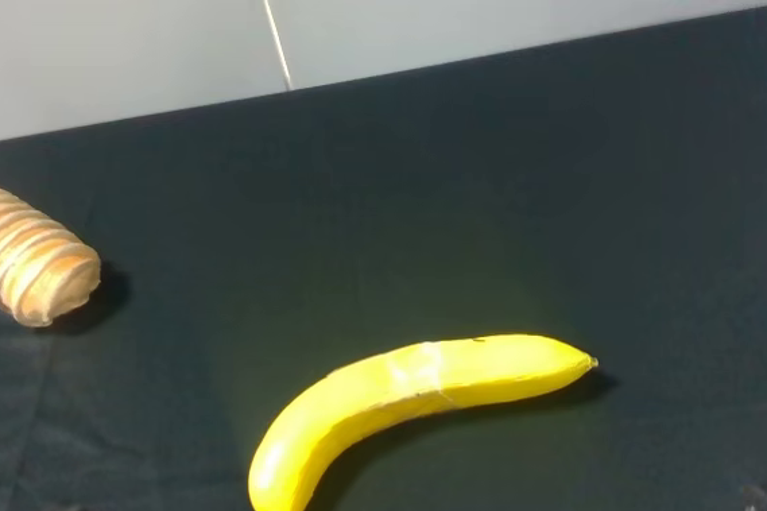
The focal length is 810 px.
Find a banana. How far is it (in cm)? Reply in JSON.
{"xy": [405, 390], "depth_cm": 41.9}
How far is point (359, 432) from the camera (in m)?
0.424
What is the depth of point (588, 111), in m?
0.612
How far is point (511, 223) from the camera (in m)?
0.542
